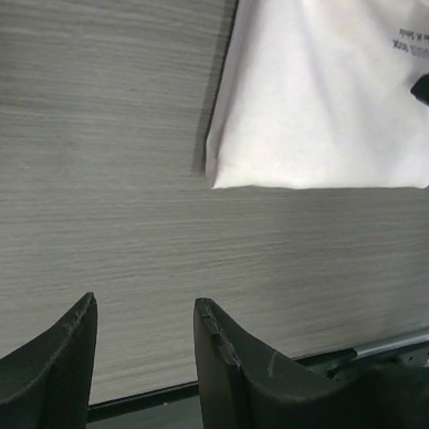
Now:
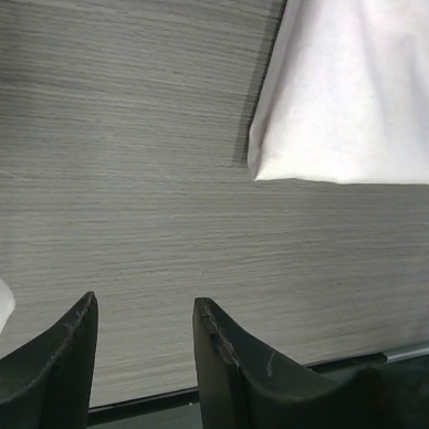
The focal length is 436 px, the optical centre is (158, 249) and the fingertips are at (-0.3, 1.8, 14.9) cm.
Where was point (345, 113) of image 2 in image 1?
[296, 124]
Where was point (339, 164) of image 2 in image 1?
[294, 171]
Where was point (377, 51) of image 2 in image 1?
[322, 66]
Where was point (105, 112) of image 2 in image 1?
[65, 128]
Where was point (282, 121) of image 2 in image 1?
[236, 133]
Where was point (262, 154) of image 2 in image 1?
[218, 164]
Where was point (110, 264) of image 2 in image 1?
[78, 272]
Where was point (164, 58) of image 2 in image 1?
[119, 76]
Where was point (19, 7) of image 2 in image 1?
out of view
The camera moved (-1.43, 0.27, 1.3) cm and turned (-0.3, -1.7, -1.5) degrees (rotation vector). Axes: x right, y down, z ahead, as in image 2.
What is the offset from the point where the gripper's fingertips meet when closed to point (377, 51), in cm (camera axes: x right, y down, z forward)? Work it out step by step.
Match in image 1: (322, 66)
Lens distortion: small
Without the rotation = (322, 66) rotated by (0.3, 1.7, 1.5) degrees = (342, 66)
Parallax in x = 342 − 377 = -35 px
Pixels from centre = 342 − 158 = 184 px
Depth = (focal length × move right − pixels from centre × move ahead) ÷ parallax = (436 × (-1.43) − 184 × 1.3) ÷ (-35) = (-623.48 − 239.2) ÷ (-35) = -862.68 ÷ (-35) = 24.6 cm
Right of the camera ≈ 12.6 cm
Down from the camera ≈ -11.3 cm
From the fingertips = (right, down, depth) − fingertips = (12.6, -11.3, 24.6) − (-0.3, 1.8, 14.9) = (12.9, -13.1, 9.7) cm
Between the fingers? no
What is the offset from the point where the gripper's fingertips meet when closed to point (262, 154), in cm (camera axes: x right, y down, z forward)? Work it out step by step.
Match in image 1: (218, 164)
Lens distortion: small
Without the rotation = (218, 164) rotated by (0.3, 1.7, 1.5) degrees = (234, 163)
Parallax in x = 234 − 262 = -28 px
Pixels from centre = 234 − 158 = 76 px
Depth = (focal length × move right − pixels from centre × move ahead) ÷ parallax = (436 × (-1.43) − 76 × 1.3) ÷ (-28) = (-623.48 − 98.8) ÷ (-28) = -722.28 ÷ (-28) = 25.8 cm
Right of the camera = (x − centre x) × depth ÷ focal length = (262 − 158) × 25.8 ÷ 436 = 6.2 cm
Down from the camera = (y − centre y) × depth ÷ focal length = (154 − 249) × 25.8 ÷ 436 = -5.6 cm
From the fingertips = (right, down, depth) − fingertips = (6.2, -5.6, 25.8) − (-0.3, 1.8, 14.9) = (6.5, -7.4, 10.9) cm
Between the fingers? no
